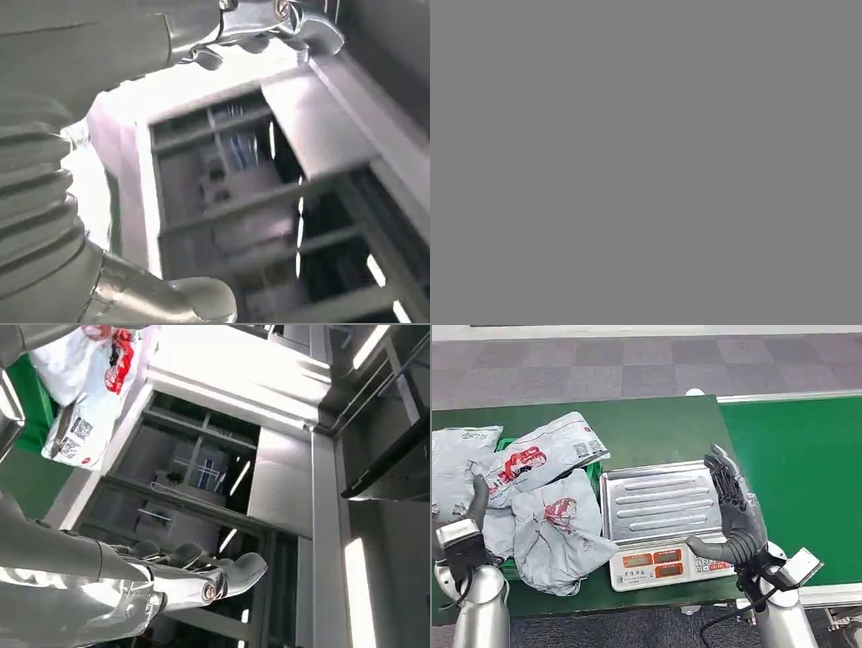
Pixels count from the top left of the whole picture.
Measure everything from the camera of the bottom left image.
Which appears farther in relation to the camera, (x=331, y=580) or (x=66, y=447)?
(x=331, y=580)

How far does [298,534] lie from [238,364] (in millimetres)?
2194

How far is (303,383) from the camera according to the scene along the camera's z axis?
12.203 feet

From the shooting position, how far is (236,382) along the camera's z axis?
3.69 metres

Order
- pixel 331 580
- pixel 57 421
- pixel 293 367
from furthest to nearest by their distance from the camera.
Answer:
pixel 293 367 → pixel 331 580 → pixel 57 421

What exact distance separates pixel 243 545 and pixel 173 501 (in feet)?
2.88

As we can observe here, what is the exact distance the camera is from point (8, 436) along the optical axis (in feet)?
1.36

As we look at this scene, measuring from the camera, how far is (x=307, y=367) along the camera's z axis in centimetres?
371.9

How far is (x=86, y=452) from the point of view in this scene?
521 mm

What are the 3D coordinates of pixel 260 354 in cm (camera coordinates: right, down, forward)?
(54.6, -163.9, 367.9)

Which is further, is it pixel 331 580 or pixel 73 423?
pixel 331 580

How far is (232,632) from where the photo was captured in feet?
8.12

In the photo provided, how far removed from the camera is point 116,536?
277.4 cm

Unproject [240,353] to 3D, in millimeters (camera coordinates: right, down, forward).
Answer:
(305, -1662, 3671)

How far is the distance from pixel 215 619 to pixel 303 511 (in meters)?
1.49

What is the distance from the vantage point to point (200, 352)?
364.0cm

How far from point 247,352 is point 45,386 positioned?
367.4 centimetres
